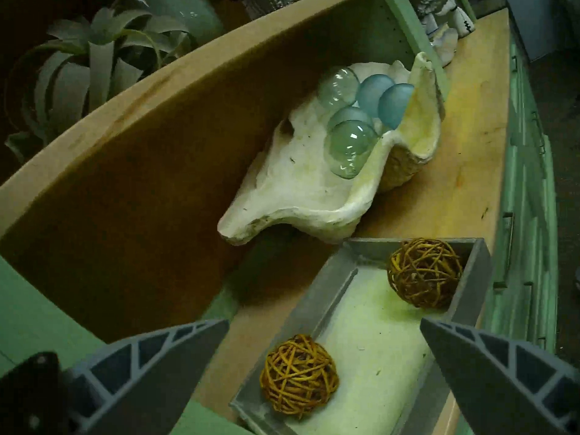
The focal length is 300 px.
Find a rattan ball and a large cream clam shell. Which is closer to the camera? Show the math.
Rattan ball: pixel (299, 381), depth ≈ 28.8 cm
Large cream clam shell: pixel (288, 186), depth ≈ 54.8 cm
Depths: 28.8 < 54.8
Closer: rattan ball
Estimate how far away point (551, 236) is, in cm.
105.3
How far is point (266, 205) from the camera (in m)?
0.498
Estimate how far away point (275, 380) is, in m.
0.292
